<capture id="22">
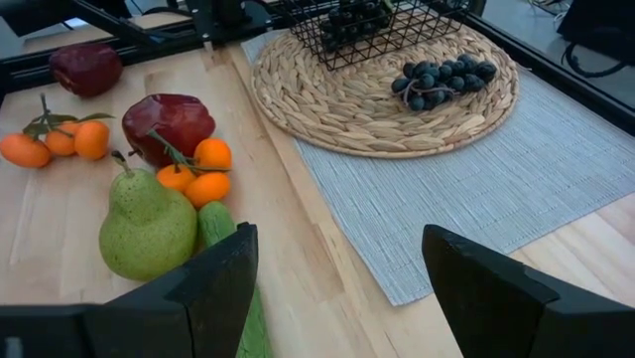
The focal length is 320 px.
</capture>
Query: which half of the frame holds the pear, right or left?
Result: left
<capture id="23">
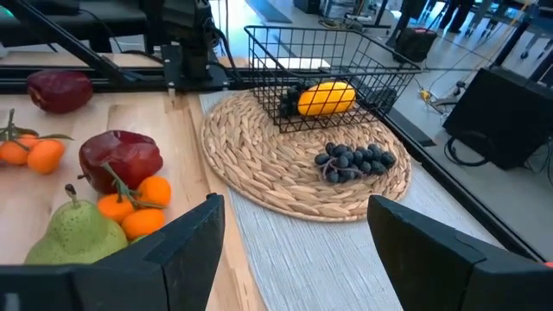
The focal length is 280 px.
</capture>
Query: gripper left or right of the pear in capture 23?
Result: right
